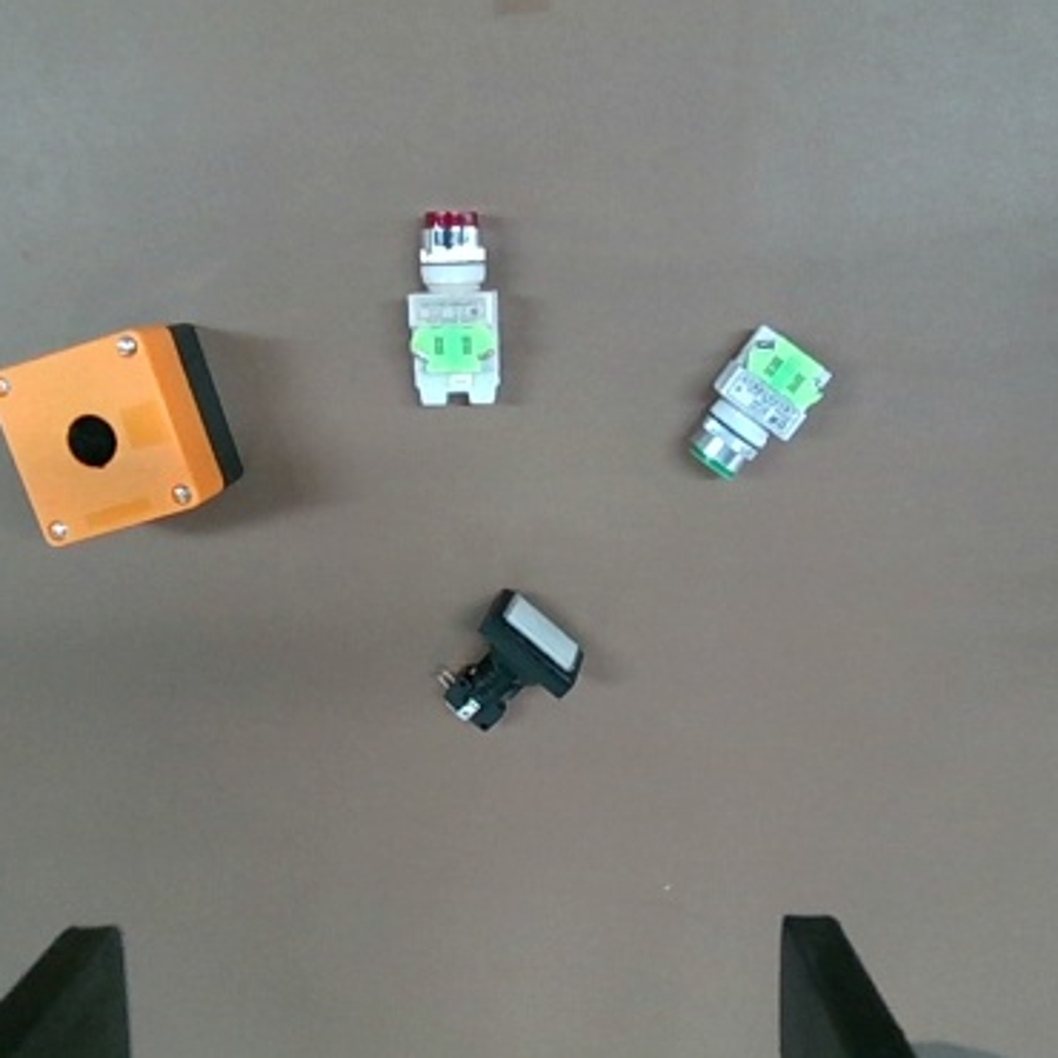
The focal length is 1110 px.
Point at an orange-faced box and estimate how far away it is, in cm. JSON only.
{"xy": [115, 427], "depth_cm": 45.4}
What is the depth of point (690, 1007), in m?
0.58
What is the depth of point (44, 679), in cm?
55.2
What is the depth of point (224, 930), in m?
0.58
